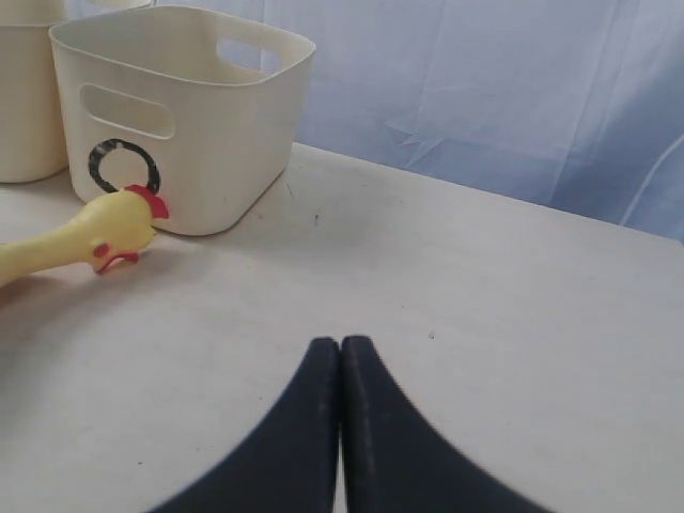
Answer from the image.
Along the camera's viewing axis, pixel <379, 229> is 53.4 cm out.
Between pixel <647, 254> and pixel <482, 128>, the one that comes first in depth is pixel <647, 254>.
The estimated depth of pixel <546, 336> from the camera is 43.3 cm.
Out of pixel <464, 283> and pixel <504, 442>, closest to the camera is pixel <504, 442>.
